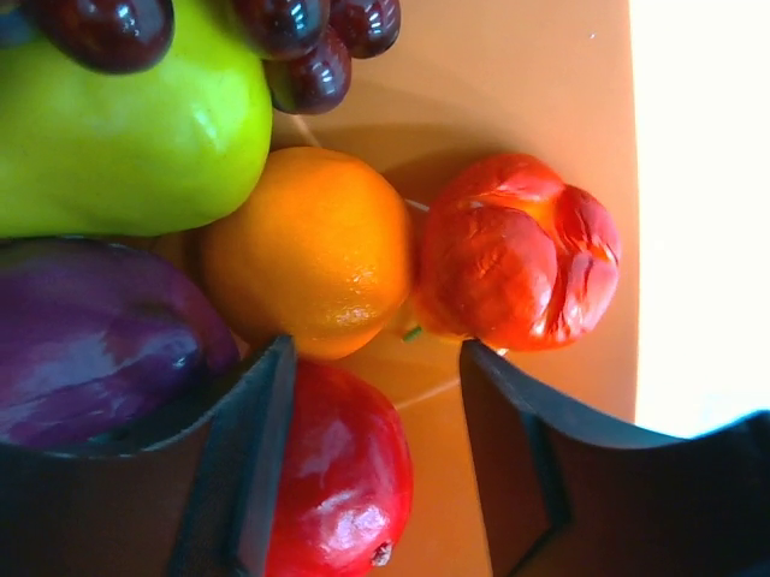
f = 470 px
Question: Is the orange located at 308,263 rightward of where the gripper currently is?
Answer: Nope.

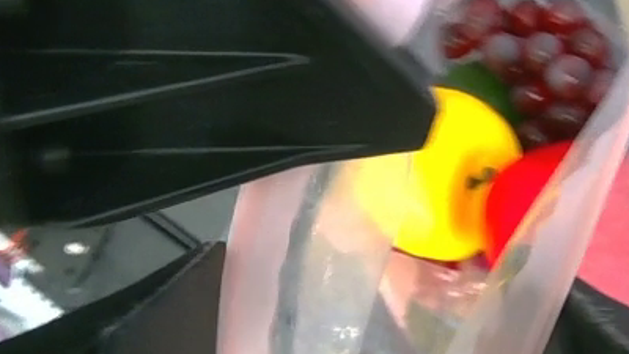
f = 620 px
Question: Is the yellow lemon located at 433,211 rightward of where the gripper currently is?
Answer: Yep.

